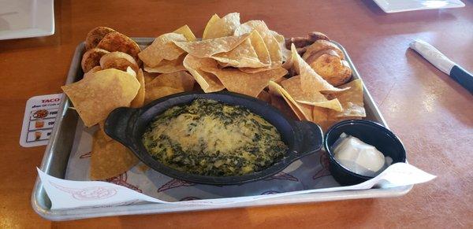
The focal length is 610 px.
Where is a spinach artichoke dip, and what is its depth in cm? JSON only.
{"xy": [213, 140], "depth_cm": 55.5}
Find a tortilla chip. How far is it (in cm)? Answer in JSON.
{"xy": [246, 79], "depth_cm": 60.5}
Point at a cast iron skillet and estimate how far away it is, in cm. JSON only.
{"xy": [141, 118], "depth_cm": 56.1}
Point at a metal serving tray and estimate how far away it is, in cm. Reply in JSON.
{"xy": [66, 145], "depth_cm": 57.7}
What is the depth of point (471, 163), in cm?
61.7
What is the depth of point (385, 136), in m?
0.580
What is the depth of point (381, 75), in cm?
73.2
